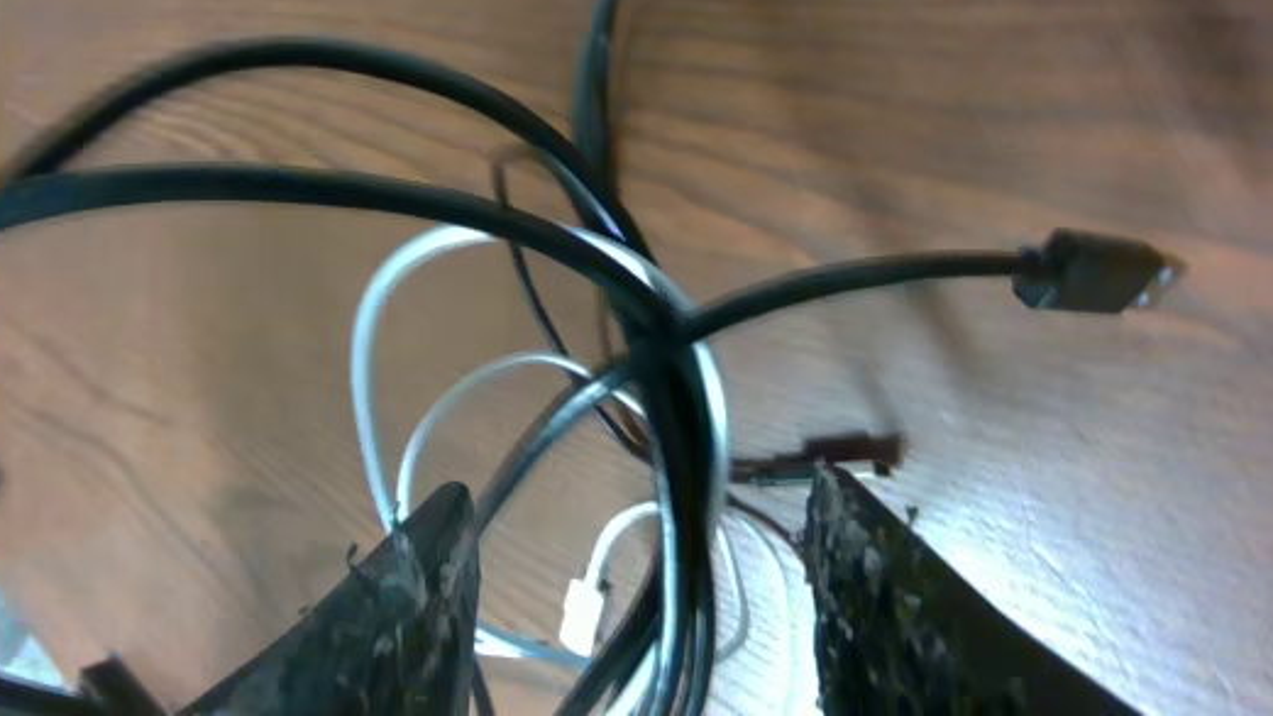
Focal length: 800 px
> Sliding the black plug near (x=1100, y=274) straight sideways out of the frame, which way is the longer trip, left or right? Answer in JSON.
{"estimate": "left"}
> When the black plug near (x=1100, y=274) is dragged toward the photo's centre, which side of it trails, right or left? Answer in JSON.
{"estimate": "right"}
